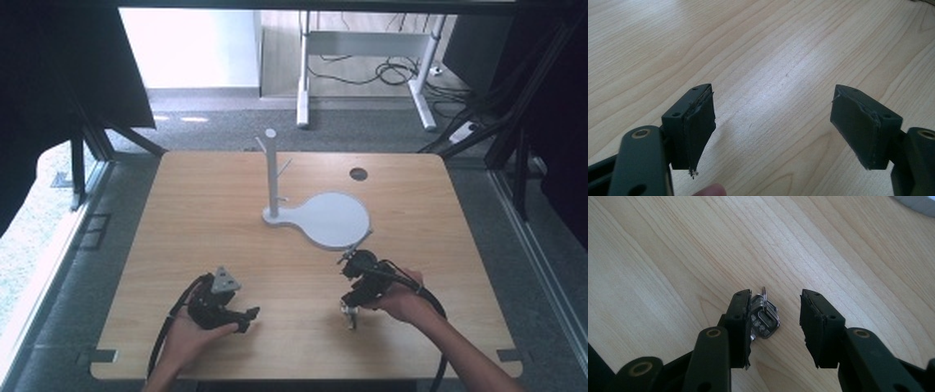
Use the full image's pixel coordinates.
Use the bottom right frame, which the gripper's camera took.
the small metal key seen at 763,317 camera distance: 13.7 cm.
the point at 713,214 depth value: 14.7 cm.
the point at 640,245 depth: 15.0 cm.
